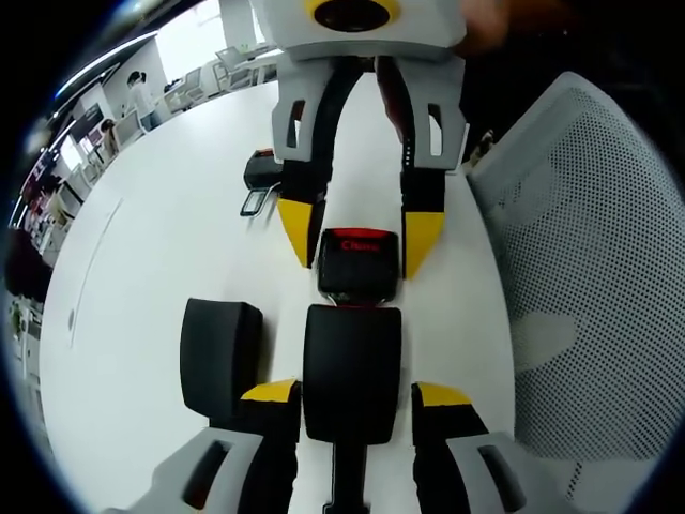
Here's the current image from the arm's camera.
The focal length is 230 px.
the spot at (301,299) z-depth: 16.1 centimetres
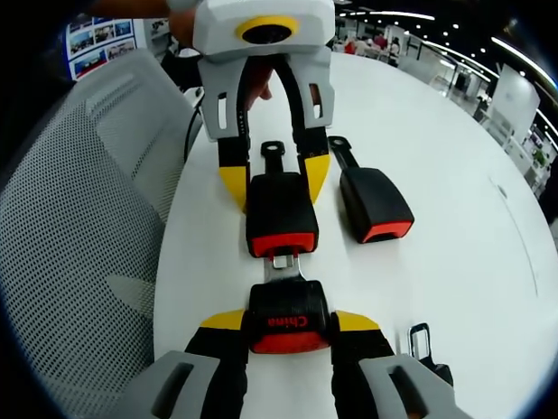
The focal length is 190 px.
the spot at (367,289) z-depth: 14.0 centimetres
